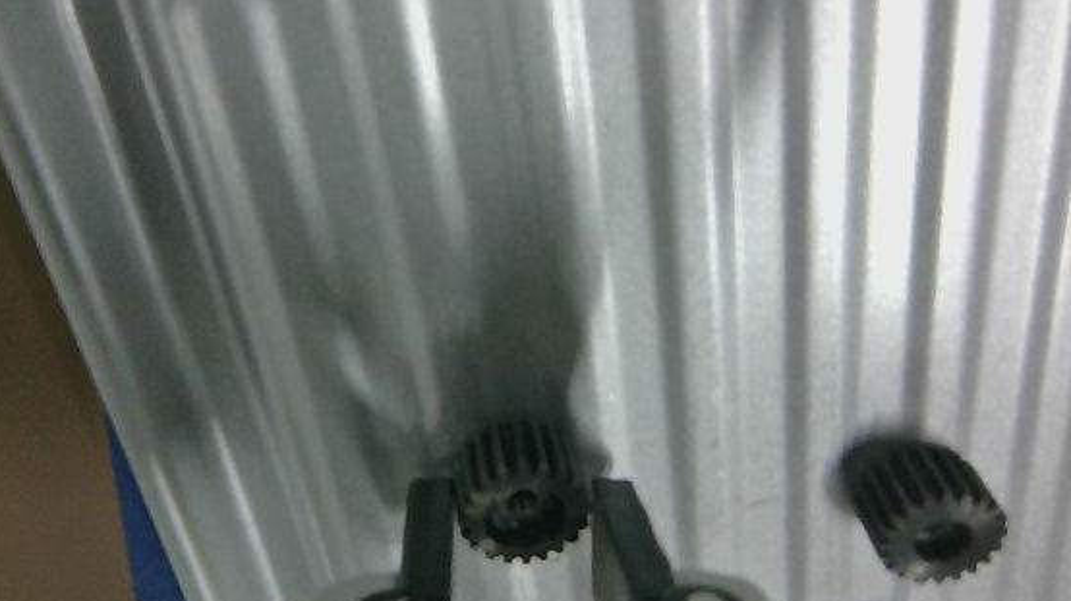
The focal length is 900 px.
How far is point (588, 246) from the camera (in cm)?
13.6
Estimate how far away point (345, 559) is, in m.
0.160
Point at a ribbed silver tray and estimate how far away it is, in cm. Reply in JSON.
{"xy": [223, 138], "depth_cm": 12.6}
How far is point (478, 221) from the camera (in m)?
0.133
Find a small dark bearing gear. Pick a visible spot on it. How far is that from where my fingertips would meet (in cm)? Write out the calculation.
Where the fingertips would meet: at (522, 536), depth ≈ 16.0 cm
Small dark bearing gear: at (515, 480), depth ≈ 14.0 cm
Forward = object depth - fingertip depth = 14.0 - 16.0 = -2.0 cm
Right of the fingertips ≈ -0.3 cm
Down from the fingertips ≈ -1.6 cm
Total distance = √(forward² + right² + down²) = √((-2.0)² + (-0.3)² + (-1.6)²) = 2.6 cm
